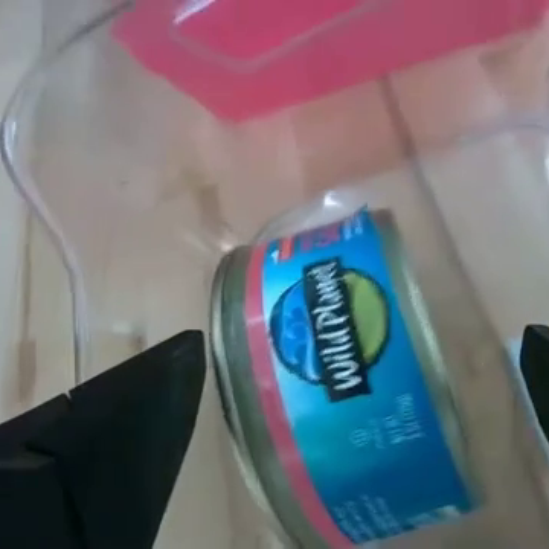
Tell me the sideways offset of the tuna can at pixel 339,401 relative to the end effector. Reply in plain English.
Maybe 0.8 centimetres left.
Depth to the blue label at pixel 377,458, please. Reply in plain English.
It's 10.2 centimetres away.
